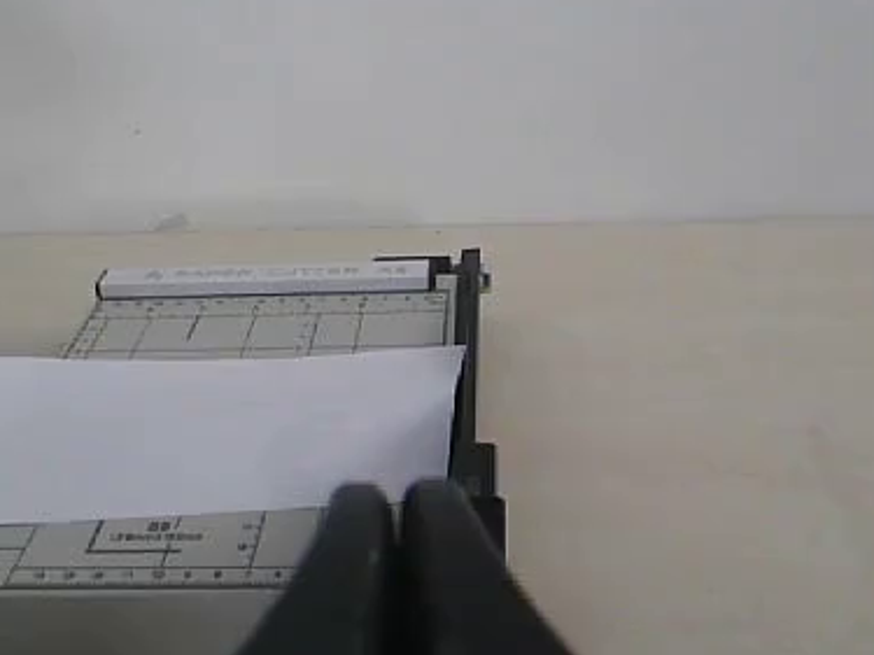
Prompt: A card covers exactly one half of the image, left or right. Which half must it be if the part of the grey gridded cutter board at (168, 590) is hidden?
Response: left

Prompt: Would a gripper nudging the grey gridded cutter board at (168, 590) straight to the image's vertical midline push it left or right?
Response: right

